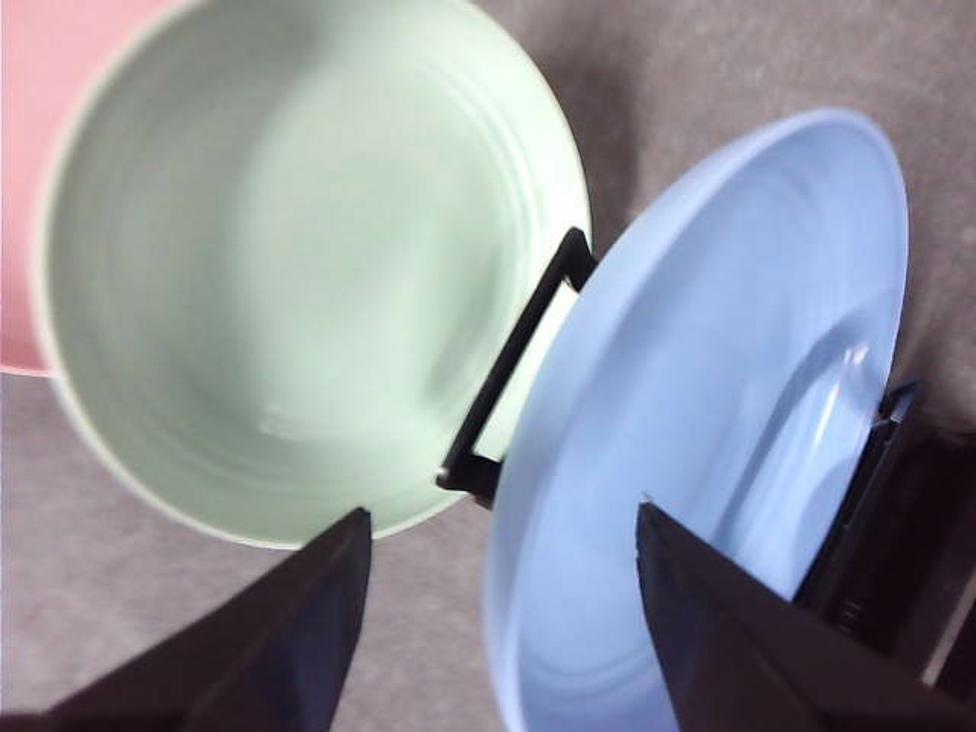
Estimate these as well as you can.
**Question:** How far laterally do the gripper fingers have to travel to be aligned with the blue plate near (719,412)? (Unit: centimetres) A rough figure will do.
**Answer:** 7cm right

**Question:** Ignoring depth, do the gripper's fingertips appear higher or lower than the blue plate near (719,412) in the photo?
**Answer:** lower

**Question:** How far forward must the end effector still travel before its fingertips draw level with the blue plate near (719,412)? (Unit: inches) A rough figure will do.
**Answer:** roughly 3in

